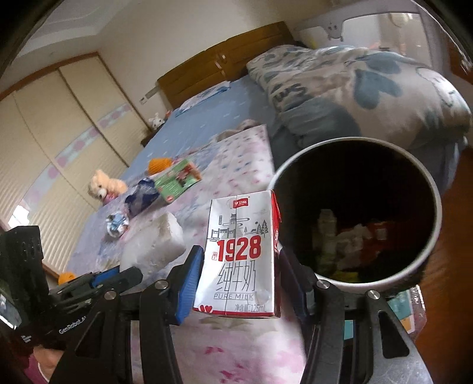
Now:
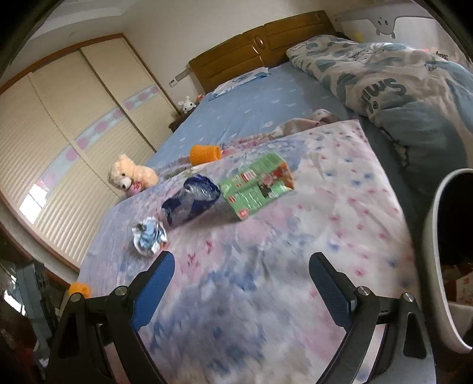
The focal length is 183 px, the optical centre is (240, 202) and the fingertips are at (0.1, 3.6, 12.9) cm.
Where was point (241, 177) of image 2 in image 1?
[166, 175]
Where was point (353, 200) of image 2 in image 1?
[231, 180]
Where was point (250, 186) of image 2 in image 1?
[170, 180]
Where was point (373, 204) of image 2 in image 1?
[243, 180]
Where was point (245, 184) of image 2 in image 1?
[167, 179]
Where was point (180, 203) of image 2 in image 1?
[135, 197]
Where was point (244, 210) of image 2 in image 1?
[170, 196]
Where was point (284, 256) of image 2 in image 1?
[183, 217]
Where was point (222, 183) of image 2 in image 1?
[156, 181]
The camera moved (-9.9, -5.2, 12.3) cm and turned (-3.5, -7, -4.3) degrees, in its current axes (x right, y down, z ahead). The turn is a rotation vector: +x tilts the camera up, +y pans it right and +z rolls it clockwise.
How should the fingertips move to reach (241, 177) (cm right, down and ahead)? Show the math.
Same point in image 1: (166, 175)
Lens distortion: too large to triangulate
Depth ≈ 22.2 cm
Right of the camera = (x − centre x) × depth / focal length = (241 − 240) × 22.2 / 183 = 0.1 cm
Down from the camera = (y − centre y) × depth / focal length = (177 − 202) × 22.2 / 183 = -3.0 cm
Offset = (right, down, depth) − fingertips = (0.1, -3.0, 22.2) − (0.1, 3.6, 12.9) = (0.0, -6.6, 9.3) cm
If I closed now, would that point be between the fingertips? no
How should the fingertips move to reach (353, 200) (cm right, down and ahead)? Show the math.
Same point in image 1: (231, 180)
Lens distortion: too large to triangulate
Depth ≈ 17.2 cm
Right of the camera ≈ 12.3 cm
Down from the camera ≈ -0.2 cm
Offset = (right, down, depth) − fingertips = (12.3, -0.2, 17.2) − (0.1, 3.6, 12.9) = (12.2, -3.8, 4.3) cm
If I closed now, would that point be between the fingertips? no
